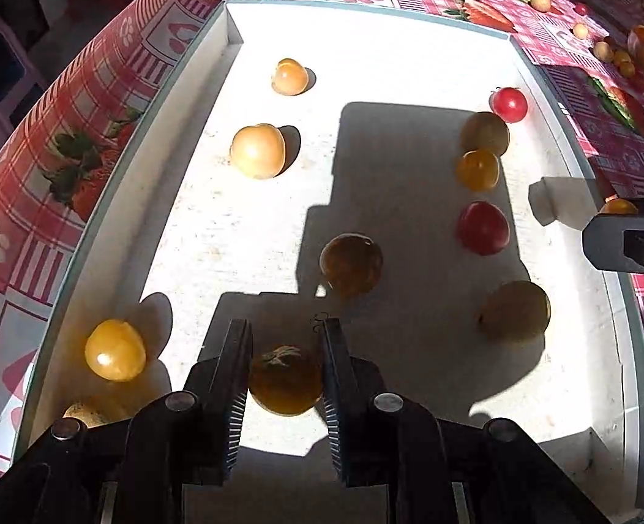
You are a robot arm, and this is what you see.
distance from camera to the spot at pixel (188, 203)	160 mm
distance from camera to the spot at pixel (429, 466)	62 mm
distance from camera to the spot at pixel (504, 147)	171 mm
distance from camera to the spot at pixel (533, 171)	184 mm
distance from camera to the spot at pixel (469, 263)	153 mm
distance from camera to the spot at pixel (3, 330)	105 mm
